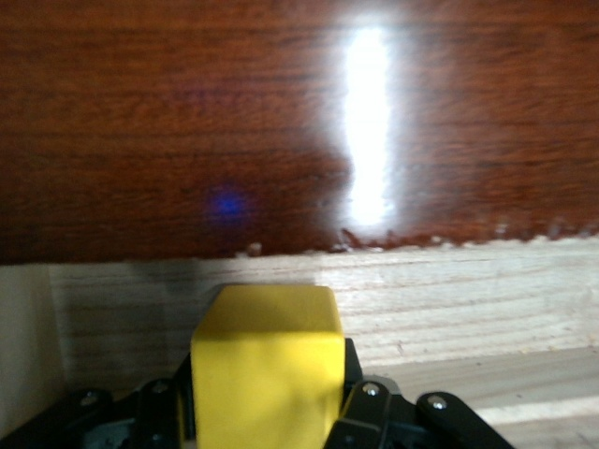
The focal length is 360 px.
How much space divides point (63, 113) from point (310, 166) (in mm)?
51

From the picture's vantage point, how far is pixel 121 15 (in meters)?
0.070

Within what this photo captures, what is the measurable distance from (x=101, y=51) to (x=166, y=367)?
14.5 centimetres

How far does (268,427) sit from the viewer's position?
12.2 centimetres

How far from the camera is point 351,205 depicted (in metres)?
0.081

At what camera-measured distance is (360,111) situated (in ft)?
0.258

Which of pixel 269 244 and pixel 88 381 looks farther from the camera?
pixel 88 381

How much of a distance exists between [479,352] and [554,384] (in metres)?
0.034

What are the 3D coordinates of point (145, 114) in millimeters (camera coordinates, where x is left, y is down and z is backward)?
(32, -23, -73)

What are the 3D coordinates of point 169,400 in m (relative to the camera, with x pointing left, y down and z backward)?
(0.041, 0.055, -0.112)

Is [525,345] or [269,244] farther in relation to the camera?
[525,345]

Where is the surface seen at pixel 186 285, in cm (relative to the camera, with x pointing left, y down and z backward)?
(5.3, 2.7, -16.6)

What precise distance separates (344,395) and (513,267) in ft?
0.393

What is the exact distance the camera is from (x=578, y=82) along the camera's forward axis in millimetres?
84

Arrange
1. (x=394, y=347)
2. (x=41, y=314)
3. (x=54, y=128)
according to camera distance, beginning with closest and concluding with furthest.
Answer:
1. (x=54, y=128)
2. (x=41, y=314)
3. (x=394, y=347)

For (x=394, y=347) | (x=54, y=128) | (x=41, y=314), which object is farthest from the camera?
(x=394, y=347)

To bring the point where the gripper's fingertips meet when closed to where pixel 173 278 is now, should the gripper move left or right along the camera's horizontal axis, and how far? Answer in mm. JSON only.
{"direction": "left", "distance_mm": 48}

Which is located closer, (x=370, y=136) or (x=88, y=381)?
(x=370, y=136)

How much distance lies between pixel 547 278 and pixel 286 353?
0.153 metres

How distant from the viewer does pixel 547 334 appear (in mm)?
195

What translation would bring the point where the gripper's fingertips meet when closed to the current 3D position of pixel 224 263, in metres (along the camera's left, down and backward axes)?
(0.025, -0.043, -0.002)

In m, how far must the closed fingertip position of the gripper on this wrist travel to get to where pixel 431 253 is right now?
0.089

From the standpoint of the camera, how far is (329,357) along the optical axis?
0.119m

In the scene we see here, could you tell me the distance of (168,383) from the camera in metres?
0.120

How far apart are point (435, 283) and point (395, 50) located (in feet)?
0.435

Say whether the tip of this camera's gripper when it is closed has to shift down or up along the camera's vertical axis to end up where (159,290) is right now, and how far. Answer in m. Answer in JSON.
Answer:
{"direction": "up", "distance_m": 0.030}

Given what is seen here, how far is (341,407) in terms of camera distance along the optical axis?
12.3cm
